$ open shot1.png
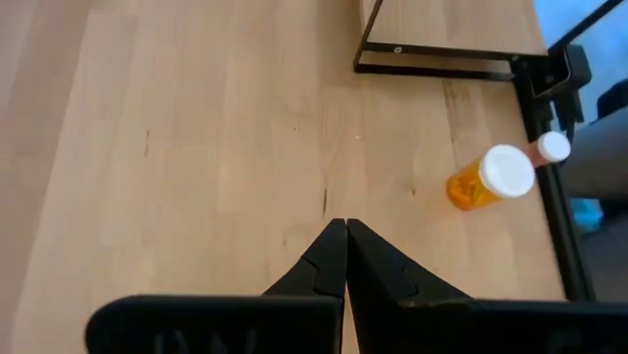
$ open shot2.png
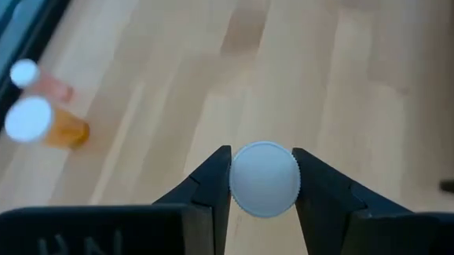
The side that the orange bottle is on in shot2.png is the left.
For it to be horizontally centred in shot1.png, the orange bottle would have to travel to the left.
